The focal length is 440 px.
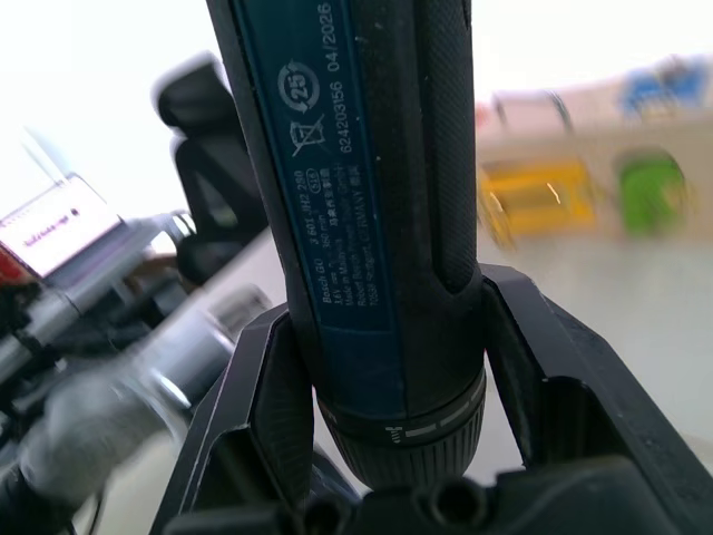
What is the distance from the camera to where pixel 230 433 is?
6.0cm

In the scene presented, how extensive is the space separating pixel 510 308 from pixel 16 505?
356 millimetres

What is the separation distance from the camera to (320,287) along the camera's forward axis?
0.069 metres

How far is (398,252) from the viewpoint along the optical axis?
2.51 inches

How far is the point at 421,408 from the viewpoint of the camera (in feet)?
0.262

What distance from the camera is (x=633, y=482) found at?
0.045 meters

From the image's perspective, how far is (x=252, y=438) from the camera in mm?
61

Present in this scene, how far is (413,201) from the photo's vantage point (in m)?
0.061

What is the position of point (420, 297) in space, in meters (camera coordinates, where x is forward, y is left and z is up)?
(0.067, -0.010, -0.005)

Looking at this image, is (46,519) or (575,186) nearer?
(46,519)

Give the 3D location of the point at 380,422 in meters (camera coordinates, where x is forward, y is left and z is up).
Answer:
(0.081, -0.004, -0.030)

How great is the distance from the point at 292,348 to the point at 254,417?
2.2cm

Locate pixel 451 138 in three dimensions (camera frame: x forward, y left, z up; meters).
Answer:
(0.061, -0.013, 0.018)

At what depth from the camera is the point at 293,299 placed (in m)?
0.074

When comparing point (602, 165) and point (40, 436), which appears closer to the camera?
point (40, 436)

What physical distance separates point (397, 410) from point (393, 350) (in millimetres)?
15

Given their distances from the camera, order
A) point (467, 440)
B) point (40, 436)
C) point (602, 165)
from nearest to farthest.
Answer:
point (467, 440) → point (40, 436) → point (602, 165)

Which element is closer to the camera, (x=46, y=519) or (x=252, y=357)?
(x=252, y=357)

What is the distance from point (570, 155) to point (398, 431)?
0.387 m

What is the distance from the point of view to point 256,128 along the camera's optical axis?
61 mm

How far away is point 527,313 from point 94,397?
11.39 inches

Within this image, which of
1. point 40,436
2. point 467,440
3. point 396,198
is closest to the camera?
point 396,198
